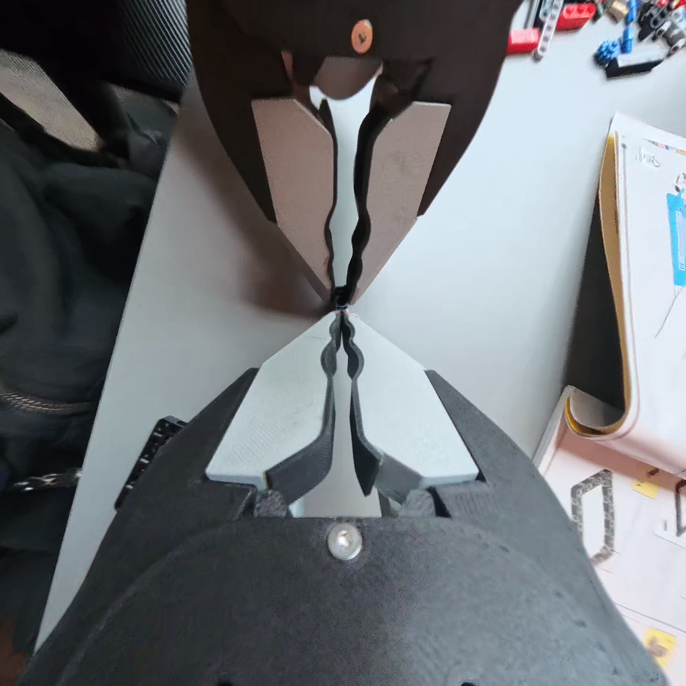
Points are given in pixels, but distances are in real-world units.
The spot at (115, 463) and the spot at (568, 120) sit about 36.8 centimetres from each other.
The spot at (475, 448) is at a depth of 7.1 centimetres.
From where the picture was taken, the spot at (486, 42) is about 8.3 centimetres away.
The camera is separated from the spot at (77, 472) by 18.1 centimetres.
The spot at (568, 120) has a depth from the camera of 20.1 centimetres.
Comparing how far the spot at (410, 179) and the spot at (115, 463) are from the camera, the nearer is the spot at (410, 179).
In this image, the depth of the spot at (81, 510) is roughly 16.4 centimetres.
